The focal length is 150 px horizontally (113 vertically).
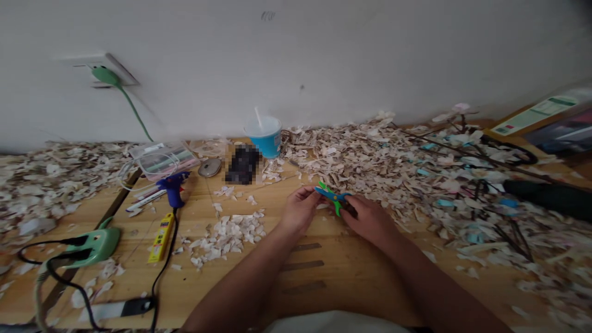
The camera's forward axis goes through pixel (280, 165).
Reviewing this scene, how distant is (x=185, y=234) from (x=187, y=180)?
193 mm

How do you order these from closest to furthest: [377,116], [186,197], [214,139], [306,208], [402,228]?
[306,208] < [402,228] < [186,197] < [377,116] < [214,139]

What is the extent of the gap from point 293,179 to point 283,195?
0.07 meters

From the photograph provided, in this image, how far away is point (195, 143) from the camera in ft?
1.73

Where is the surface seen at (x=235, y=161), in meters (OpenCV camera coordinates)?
(-0.137, -0.017, 0.443)

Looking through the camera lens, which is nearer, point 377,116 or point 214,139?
point 377,116

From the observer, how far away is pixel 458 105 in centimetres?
39.5

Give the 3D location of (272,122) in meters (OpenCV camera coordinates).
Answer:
(-0.019, -0.140, 0.355)

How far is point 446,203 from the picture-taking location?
32.2cm

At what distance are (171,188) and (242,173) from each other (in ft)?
0.59

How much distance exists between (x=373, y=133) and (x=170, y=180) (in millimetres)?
587

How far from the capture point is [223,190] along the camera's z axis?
41.3 cm

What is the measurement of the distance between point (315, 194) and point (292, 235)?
0.357 feet

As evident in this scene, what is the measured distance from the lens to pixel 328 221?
1.115 ft

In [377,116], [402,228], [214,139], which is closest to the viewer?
[402,228]

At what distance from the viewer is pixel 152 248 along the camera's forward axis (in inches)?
12.97

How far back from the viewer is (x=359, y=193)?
0.38 m

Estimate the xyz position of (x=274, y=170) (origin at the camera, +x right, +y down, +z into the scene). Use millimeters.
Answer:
(-18, 18, 437)

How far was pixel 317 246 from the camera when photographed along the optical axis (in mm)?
312

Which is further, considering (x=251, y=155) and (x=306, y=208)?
(x=251, y=155)

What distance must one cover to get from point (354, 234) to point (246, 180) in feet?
1.05

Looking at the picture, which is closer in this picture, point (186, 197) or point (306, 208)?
point (306, 208)

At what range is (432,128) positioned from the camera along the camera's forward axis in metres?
0.48
